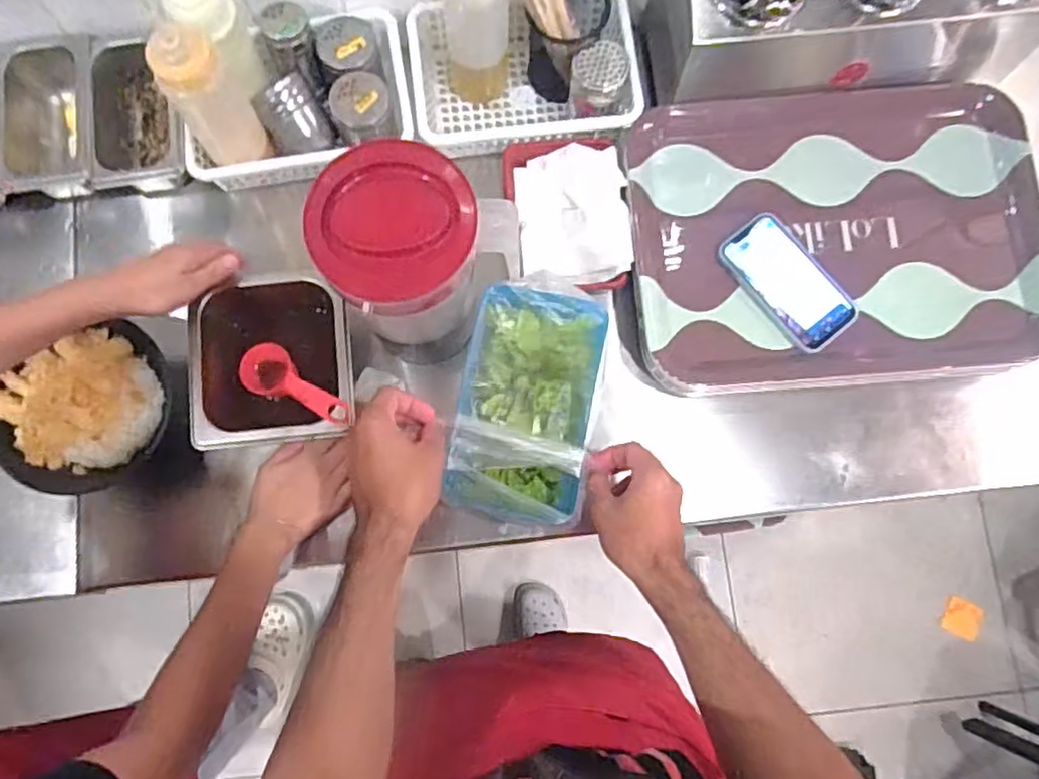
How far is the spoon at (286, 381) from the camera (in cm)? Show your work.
Edge pixels: (239, 364), (350, 407)
Actual span across the view ≈ 12.2 cm
Span in pixels = √((350 − 239)² + (407 − 364)²) = 119 px
Focal length ≈ 650 px
Distance = focal length × actual span / span in pixels = 650 × 12.2 / 119 = 66.6 cm
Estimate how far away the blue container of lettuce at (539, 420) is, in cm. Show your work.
Edge pixels: (542, 284), (503, 524)
Actual span across the view ≈ 23.7 cm
Span in pixels = √((542 − 503)² + (524 − 284)²) = 243 px
Distance = focal length × actual span / span in pixels = 650 × 23.7 / 243 = 63.4 cm
